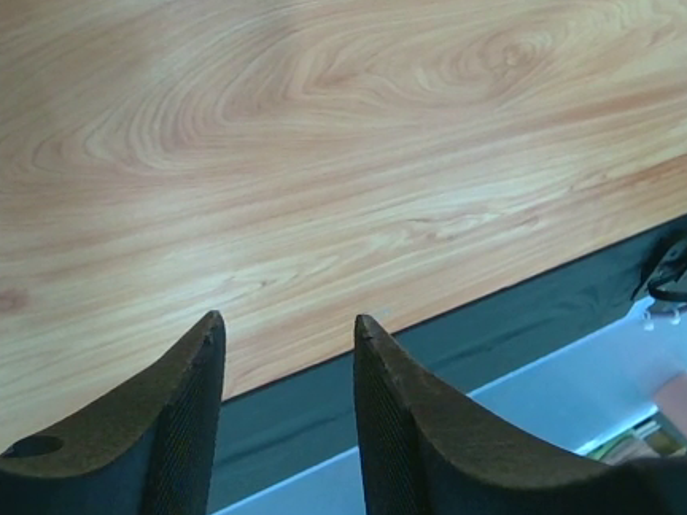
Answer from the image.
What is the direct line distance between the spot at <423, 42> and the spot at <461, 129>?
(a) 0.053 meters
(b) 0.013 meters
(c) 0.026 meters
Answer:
(a) 0.053 meters
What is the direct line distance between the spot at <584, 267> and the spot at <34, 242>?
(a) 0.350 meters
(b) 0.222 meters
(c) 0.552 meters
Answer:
(a) 0.350 meters
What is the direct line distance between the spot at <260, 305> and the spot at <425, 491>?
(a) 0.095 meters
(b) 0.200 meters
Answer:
(b) 0.200 meters
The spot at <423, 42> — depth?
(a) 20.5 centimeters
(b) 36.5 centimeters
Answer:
(a) 20.5 centimeters
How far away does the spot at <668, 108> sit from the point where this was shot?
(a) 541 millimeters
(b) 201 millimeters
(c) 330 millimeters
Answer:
(c) 330 millimeters
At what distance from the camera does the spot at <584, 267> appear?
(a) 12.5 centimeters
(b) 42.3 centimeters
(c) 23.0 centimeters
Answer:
(b) 42.3 centimeters
